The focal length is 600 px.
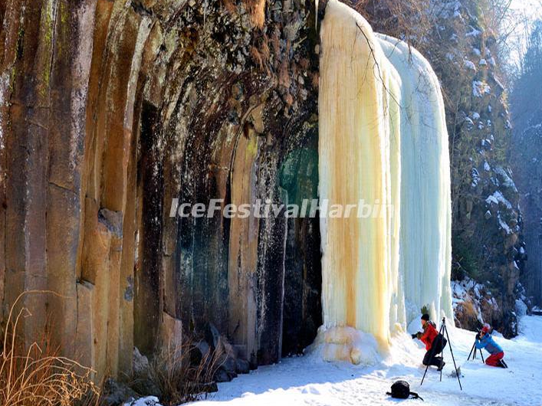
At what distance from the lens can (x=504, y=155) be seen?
22.0 meters

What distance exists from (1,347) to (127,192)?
2.03m

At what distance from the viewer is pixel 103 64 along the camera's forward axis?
558cm

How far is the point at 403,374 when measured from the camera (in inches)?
313

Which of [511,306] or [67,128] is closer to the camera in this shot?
[67,128]

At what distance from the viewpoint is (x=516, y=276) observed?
2179cm

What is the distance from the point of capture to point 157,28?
609 centimetres

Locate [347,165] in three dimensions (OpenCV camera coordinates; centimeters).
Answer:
(115, -57, 897)

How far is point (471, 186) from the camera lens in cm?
2043

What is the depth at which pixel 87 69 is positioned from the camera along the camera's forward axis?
16.7ft

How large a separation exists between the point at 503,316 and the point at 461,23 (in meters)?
10.0

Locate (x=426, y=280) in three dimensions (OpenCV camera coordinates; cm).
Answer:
(285, 143, 1096)

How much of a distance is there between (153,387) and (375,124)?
4995 millimetres

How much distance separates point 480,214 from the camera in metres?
20.6

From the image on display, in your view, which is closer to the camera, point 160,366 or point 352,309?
point 160,366

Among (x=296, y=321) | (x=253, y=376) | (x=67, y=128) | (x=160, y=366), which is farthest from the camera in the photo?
(x=296, y=321)

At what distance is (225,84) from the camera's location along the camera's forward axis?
767 cm

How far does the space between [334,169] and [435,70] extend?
12489 millimetres

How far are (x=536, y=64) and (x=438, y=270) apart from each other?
37007mm

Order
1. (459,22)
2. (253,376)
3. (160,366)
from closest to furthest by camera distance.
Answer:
(160,366), (253,376), (459,22)

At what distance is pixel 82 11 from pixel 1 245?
2.01m

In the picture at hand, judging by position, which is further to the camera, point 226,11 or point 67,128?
point 226,11

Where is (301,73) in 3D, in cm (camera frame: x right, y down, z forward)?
(46, -194, 906)
